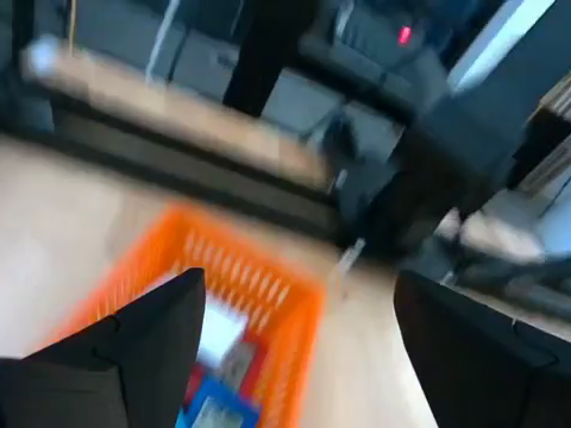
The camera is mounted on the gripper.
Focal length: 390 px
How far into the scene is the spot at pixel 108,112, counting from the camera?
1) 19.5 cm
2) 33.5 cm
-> 2) 33.5 cm
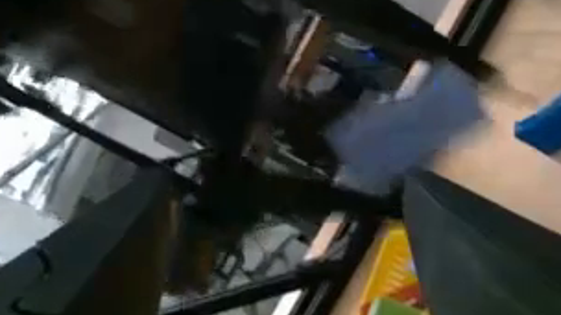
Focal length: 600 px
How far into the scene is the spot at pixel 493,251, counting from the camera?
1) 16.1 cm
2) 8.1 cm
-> 2) 8.1 cm
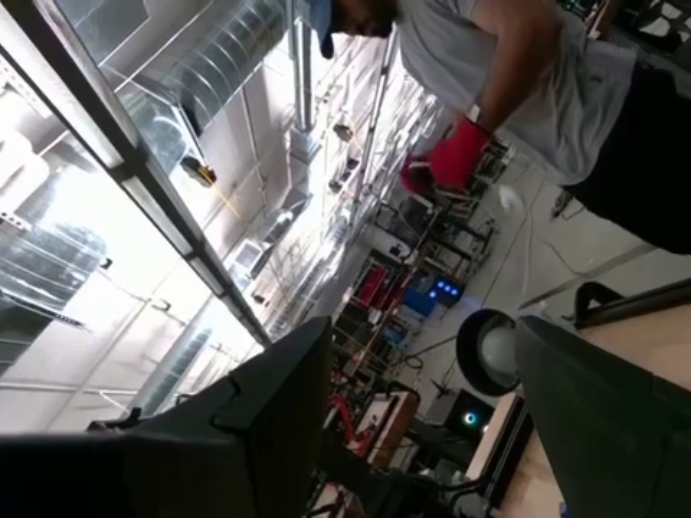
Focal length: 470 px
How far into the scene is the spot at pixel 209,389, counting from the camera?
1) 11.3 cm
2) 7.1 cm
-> 2) 7.1 cm
